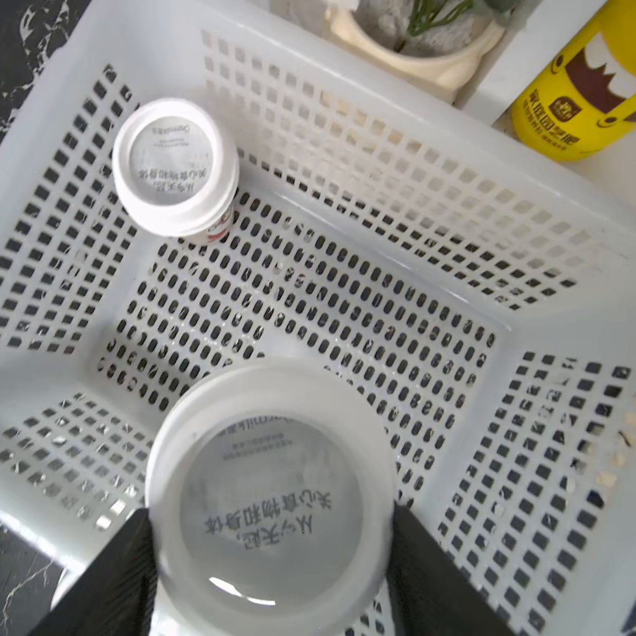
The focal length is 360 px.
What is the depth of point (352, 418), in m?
0.10
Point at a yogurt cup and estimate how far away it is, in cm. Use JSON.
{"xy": [176, 153], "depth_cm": 20.5}
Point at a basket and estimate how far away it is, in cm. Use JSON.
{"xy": [529, 323], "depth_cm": 24.5}
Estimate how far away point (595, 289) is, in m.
0.20
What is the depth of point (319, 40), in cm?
17.9
